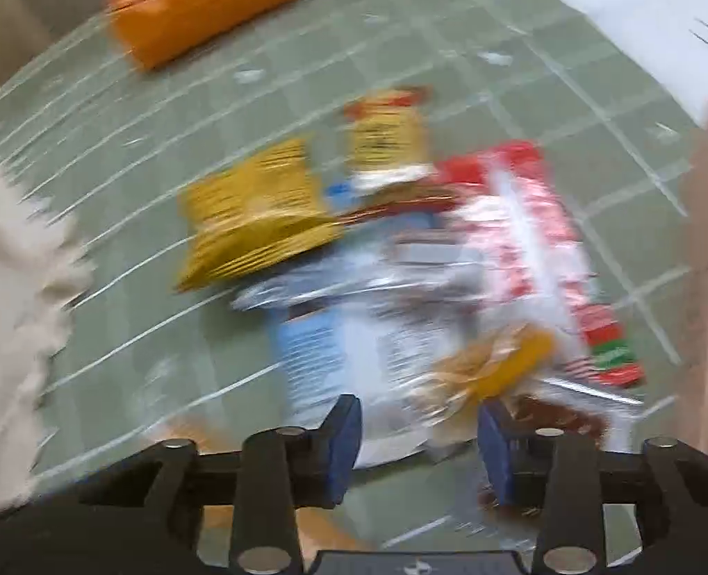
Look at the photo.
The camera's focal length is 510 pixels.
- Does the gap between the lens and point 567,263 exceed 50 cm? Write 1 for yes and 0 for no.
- 0
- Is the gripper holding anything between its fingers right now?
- Nothing clearly held; the fingers are open
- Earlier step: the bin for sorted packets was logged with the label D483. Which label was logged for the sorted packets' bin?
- The bin was logged with the label D483.
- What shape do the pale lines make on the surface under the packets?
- A grid of squares
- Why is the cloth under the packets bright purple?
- The cloth isn't purple; it is green with pale lines.
